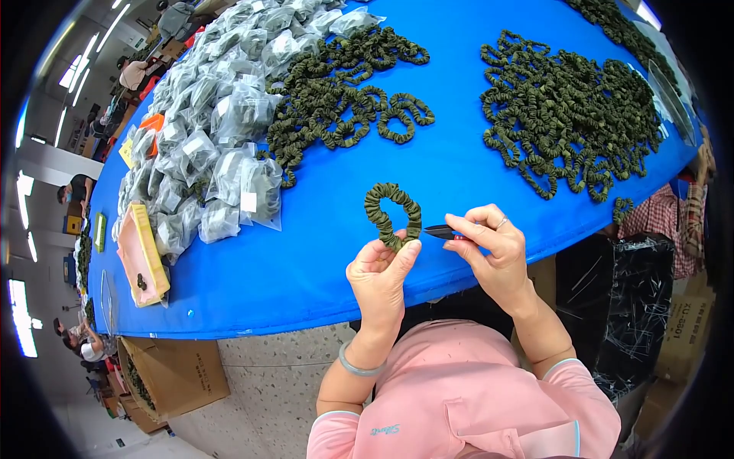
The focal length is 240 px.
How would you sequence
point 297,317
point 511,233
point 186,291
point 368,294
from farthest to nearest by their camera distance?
point 186,291 > point 297,317 > point 368,294 > point 511,233

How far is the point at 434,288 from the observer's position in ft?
1.100

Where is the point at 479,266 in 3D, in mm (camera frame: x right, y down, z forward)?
(122, 36, 228)

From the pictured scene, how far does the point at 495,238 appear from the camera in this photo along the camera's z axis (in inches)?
8.23

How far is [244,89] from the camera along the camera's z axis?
0.350m

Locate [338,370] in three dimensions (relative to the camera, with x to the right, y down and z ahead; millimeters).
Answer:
(-40, 208, 308)

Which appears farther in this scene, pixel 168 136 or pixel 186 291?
pixel 186 291

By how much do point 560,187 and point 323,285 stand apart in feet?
1.444

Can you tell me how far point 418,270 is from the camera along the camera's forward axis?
1.148 ft

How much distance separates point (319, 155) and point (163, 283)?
0.489 m

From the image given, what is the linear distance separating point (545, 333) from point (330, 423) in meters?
0.316

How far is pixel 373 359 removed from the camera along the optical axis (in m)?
0.276

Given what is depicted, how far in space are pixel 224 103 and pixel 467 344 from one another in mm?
673

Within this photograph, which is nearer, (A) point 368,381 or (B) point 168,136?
(A) point 368,381

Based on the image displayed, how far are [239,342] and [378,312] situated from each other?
149.8 centimetres

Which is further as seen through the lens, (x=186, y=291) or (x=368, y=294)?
(x=186, y=291)

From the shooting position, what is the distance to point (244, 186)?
0.384 m

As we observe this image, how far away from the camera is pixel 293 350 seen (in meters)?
1.173

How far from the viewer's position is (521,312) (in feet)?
0.738

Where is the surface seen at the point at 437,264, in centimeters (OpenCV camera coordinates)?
(10.8, 4.8, 33.8)

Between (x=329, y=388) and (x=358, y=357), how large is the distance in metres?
0.103

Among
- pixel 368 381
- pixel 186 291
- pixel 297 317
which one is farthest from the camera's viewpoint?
pixel 186 291

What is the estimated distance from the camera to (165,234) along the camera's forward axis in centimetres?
40.7
